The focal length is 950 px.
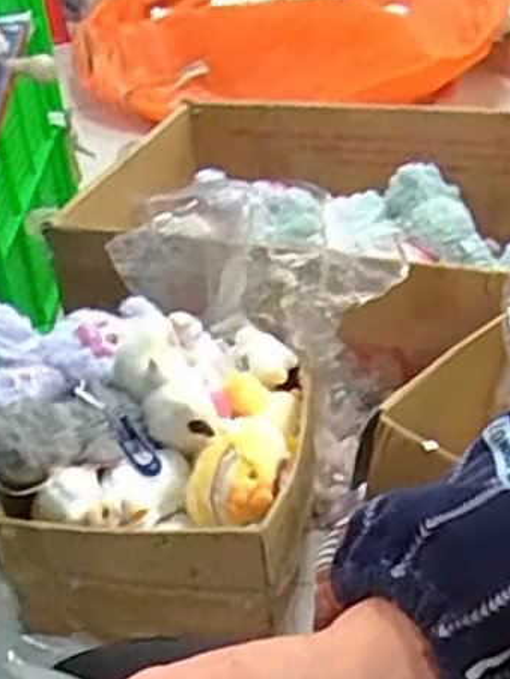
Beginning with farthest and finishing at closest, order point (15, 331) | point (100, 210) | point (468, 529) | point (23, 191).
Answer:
point (23, 191), point (100, 210), point (15, 331), point (468, 529)

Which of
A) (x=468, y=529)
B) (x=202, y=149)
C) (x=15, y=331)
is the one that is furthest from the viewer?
(x=202, y=149)

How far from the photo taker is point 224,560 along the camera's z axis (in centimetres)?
79.0

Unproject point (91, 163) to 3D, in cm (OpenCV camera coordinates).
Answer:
(-28.6, -30.5, 166.4)

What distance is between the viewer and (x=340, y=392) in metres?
1.087

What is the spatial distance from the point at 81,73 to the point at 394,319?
1771mm

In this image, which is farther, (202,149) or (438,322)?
(202,149)

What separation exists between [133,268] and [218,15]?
5.263 feet

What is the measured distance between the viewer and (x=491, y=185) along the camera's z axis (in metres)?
1.416

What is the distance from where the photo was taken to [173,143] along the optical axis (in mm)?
1535

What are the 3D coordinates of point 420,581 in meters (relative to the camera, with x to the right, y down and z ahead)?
(0.056, 0.082, 0.318)

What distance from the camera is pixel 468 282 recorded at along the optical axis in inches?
42.37

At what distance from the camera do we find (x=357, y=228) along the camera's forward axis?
1.394 metres

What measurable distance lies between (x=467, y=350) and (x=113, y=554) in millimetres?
382

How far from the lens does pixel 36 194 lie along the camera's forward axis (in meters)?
1.469

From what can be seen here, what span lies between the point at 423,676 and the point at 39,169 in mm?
1297

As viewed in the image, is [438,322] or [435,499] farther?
[438,322]

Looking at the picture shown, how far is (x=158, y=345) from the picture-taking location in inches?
35.85

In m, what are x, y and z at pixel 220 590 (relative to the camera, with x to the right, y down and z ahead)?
(-0.030, 0.217, 0.806)

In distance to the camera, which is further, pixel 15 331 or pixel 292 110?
pixel 292 110

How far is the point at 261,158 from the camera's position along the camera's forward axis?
63.53 inches

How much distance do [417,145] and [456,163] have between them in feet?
0.210

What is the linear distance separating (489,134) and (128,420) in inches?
32.37
